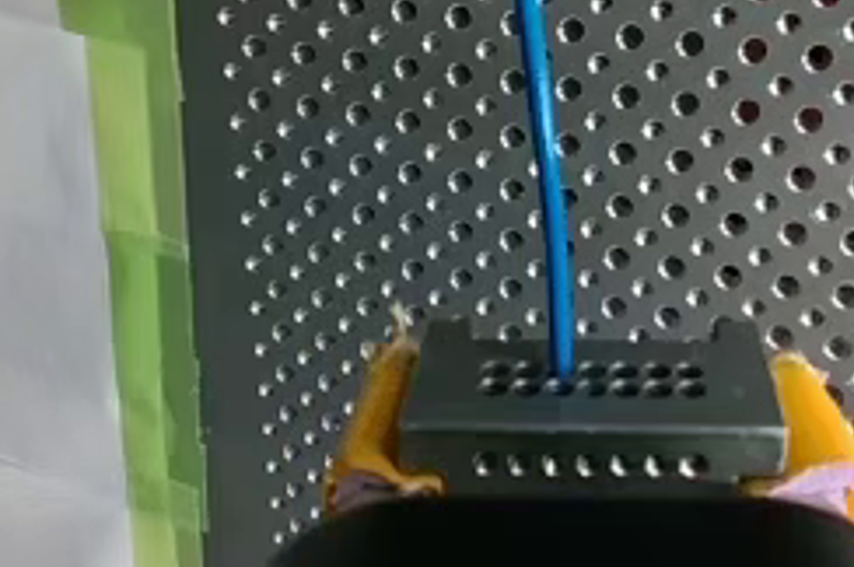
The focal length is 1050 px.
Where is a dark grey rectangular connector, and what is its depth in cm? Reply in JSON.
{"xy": [659, 421], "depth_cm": 11.0}
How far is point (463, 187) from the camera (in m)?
0.386
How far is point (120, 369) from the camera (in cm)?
47.3
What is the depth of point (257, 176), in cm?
40.7
